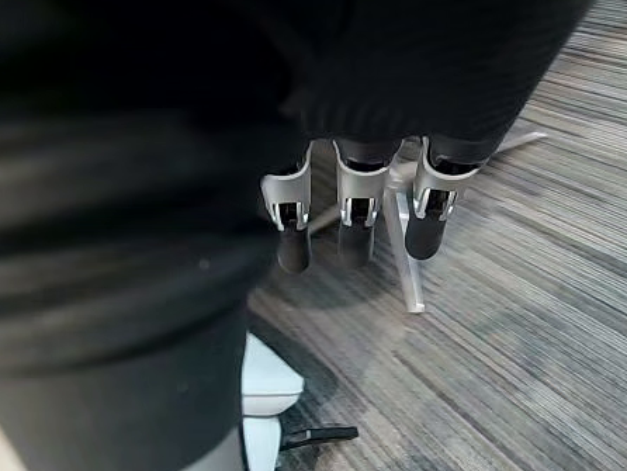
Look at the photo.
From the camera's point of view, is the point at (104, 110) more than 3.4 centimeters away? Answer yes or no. Yes.
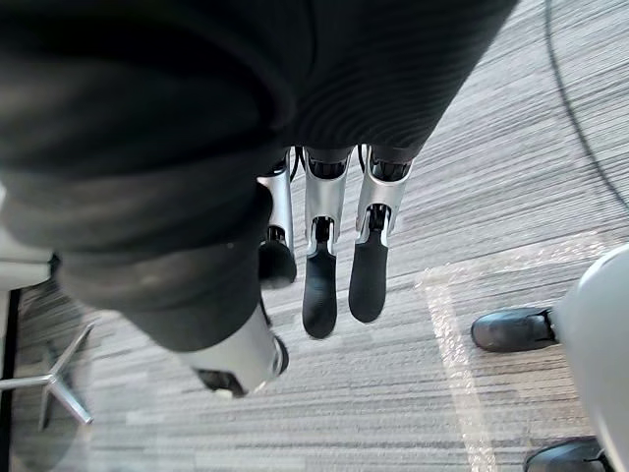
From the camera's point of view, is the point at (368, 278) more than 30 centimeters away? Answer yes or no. No.
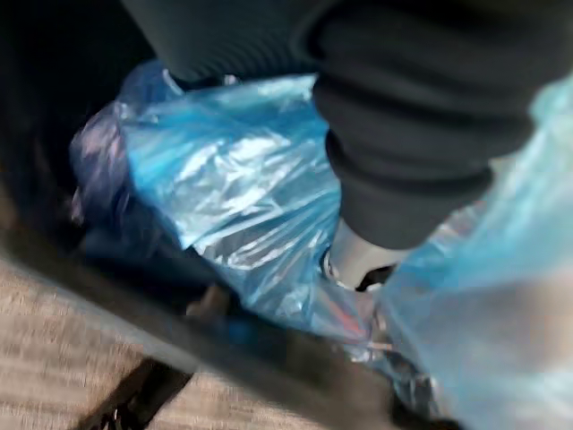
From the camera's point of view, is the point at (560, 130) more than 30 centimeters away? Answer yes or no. No.
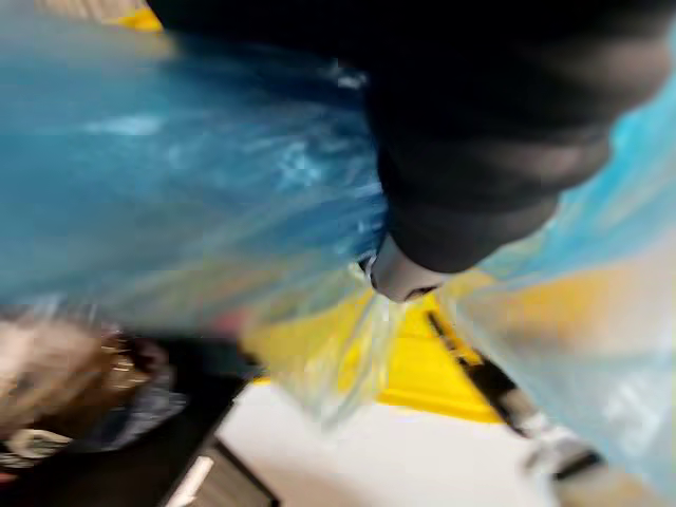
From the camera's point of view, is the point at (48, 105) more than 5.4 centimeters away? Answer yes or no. Yes.
